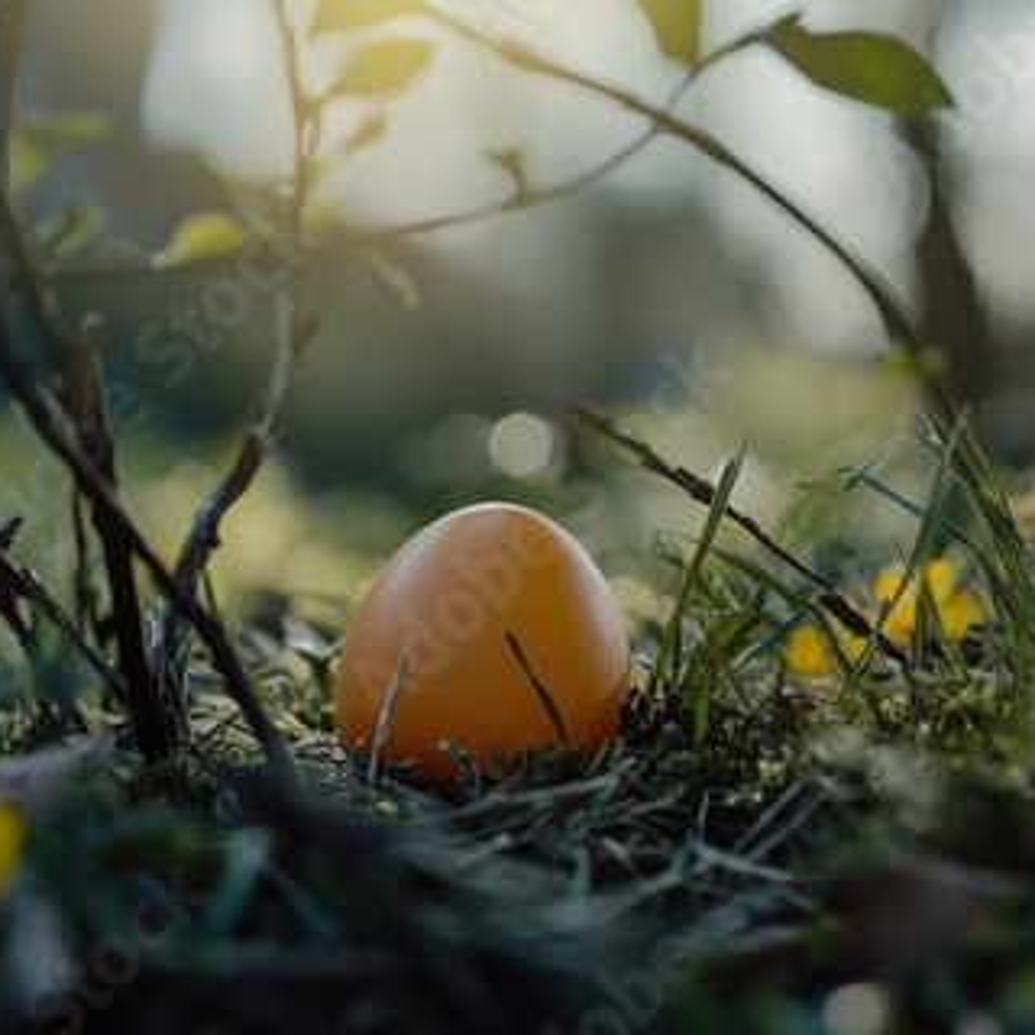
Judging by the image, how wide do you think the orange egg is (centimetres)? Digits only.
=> 4.7
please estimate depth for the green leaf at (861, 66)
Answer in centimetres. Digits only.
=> 40.0
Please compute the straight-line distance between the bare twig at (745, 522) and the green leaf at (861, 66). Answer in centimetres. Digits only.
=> 7.5
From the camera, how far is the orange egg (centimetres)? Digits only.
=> 39.6
